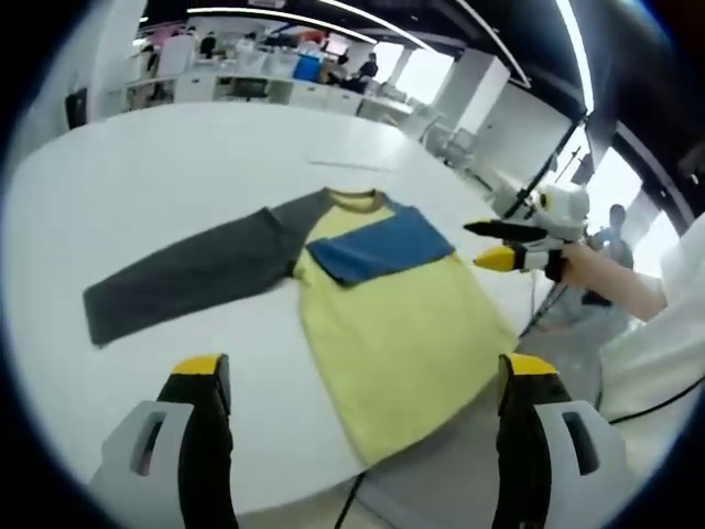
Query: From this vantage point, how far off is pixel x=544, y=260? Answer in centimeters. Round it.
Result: 24 centimeters
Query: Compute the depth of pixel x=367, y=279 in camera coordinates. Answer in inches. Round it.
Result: 13 inches
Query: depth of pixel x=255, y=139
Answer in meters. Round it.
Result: 0.53 meters
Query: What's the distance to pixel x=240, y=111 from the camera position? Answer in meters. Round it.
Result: 0.66 meters
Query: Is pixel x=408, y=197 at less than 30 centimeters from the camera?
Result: No
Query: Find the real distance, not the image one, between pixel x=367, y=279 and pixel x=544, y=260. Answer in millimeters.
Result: 254 millimeters
